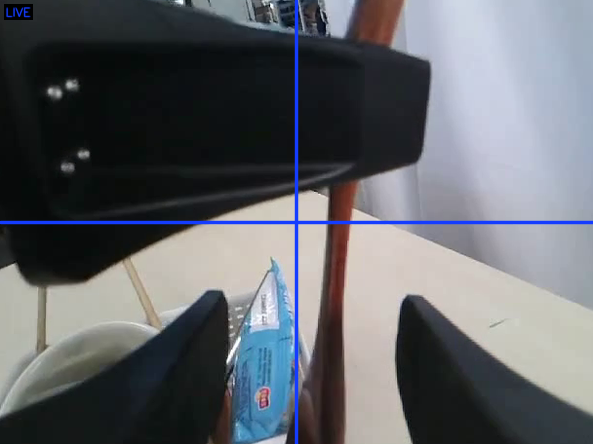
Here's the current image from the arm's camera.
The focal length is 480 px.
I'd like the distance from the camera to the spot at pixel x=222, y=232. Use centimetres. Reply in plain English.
Approximately 71.2 cm.
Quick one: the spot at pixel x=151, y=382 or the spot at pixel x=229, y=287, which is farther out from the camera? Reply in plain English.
The spot at pixel x=229, y=287 is more distant.
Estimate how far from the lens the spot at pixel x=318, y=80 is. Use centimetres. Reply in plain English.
I'd say 8.1 cm.
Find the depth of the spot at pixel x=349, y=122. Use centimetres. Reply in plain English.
Depth: 8.7 cm.
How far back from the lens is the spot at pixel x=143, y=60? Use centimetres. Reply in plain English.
Depth: 6.8 cm.
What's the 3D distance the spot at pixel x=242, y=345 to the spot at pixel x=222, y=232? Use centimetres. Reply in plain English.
About 39.9 cm.
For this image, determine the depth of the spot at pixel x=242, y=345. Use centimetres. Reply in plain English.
Estimated at 32.6 cm.
